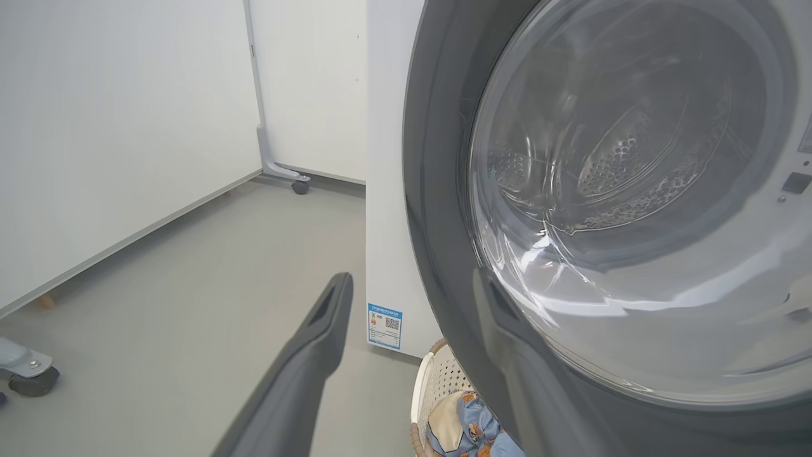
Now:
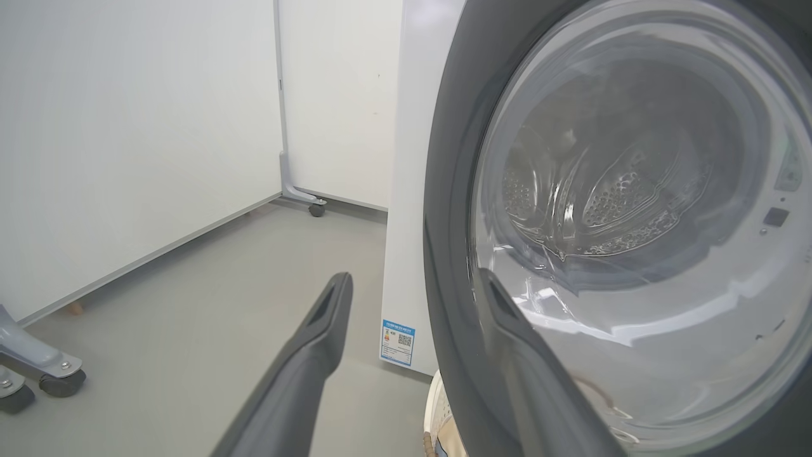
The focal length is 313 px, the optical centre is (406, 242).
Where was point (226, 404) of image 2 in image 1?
[207, 396]
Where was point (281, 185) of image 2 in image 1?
[261, 161]
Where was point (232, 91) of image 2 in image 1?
[198, 59]
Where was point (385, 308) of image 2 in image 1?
[370, 291]
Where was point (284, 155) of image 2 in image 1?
[262, 128]
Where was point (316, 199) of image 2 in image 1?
[299, 176]
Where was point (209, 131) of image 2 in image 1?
[175, 105]
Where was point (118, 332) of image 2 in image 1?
[92, 325]
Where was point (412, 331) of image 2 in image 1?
[399, 314]
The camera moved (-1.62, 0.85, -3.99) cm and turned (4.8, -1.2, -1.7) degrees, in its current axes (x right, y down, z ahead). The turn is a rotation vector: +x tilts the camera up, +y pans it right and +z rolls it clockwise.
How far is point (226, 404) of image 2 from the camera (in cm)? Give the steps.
Match in image 1: (207, 396)
Lens distortion: small
Without the rotation = (207, 396) rotated by (-4.8, 1.2, 1.7) degrees = (202, 421)
Shift in x = 202 - 226 = -24 px
Pixels from centre = 202 - 406 = -204 px
Depth = (focal length * move right - pixels from centre * move ahead) / shift = (313 * (-1.62) - (-204) * (-3.99)) / (-24) = (-507.06 - 813.96) / (-24) = -1321.02 / (-24) = 55.0 cm
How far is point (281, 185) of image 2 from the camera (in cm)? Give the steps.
Match in image 1: (261, 161)
Lens distortion: small
Without the rotation = (261, 161) rotated by (-4.8, 1.2, 1.7) degrees = (273, 185)
Shift in x = 273 - 281 = -8 px, too small to triangulate
Depth by eye: about 127.2 cm
